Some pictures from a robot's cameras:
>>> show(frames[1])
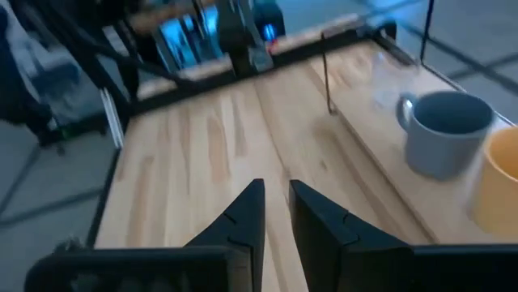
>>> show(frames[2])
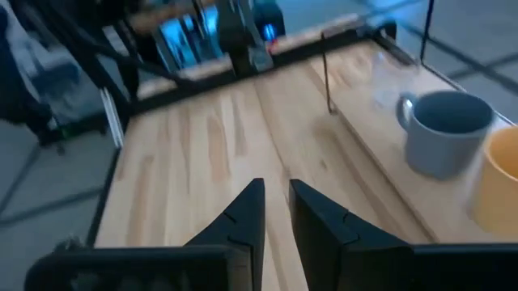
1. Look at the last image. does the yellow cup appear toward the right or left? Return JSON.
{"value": "right"}
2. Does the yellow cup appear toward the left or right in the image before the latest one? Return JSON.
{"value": "right"}
